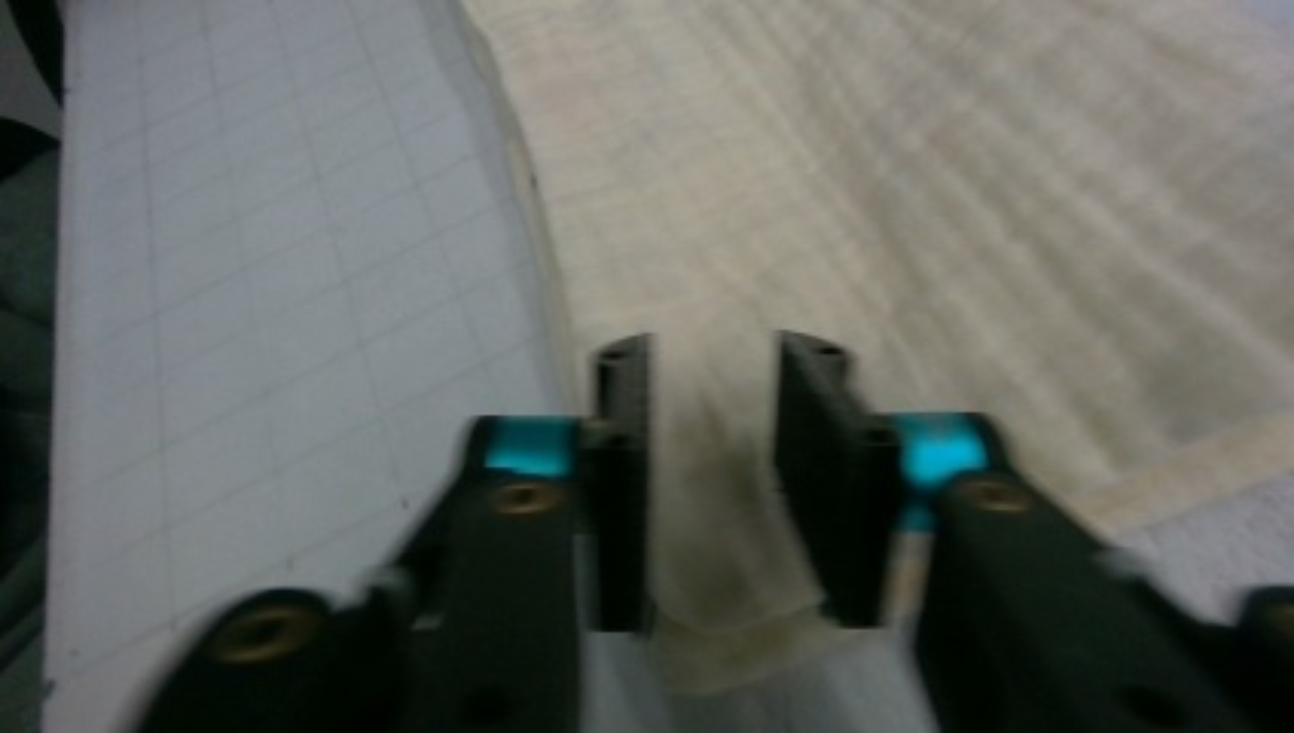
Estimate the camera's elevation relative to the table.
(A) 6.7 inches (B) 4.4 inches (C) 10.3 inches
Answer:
(B)
